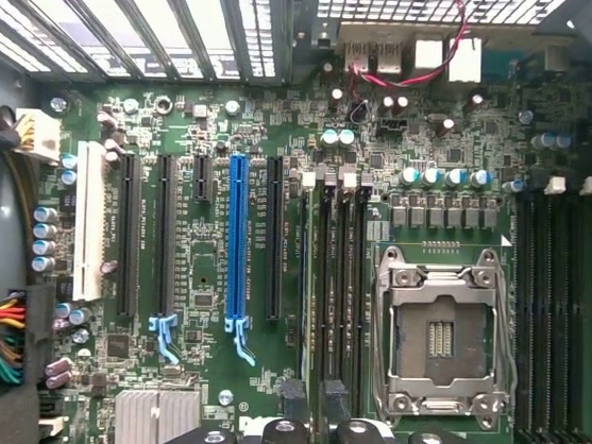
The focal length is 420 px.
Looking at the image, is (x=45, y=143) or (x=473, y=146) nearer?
(x=45, y=143)

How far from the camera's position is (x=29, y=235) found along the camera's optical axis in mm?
233

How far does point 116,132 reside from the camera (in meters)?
0.241

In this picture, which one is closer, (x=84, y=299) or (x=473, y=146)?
(x=84, y=299)

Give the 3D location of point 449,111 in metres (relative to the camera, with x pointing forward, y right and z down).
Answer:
(0.247, 0.089, -0.065)

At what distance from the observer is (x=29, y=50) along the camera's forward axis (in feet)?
0.672

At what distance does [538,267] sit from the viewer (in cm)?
24.0

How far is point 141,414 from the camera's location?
0.222 metres

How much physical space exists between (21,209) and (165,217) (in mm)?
81

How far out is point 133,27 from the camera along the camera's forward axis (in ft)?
0.604

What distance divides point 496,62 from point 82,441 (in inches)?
12.57

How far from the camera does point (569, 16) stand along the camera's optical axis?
0.668ft

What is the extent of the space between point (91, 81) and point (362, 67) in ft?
0.507

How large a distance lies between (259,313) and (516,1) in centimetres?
20.0

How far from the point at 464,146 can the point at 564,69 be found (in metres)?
0.062

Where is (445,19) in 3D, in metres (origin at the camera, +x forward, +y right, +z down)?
(0.210, 0.074, -0.100)

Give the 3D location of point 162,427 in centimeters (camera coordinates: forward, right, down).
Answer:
(22.3, -7.3, 11.3)

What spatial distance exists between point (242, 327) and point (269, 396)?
46 mm

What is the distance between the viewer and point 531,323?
9.41 inches

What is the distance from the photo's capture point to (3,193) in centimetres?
22.1
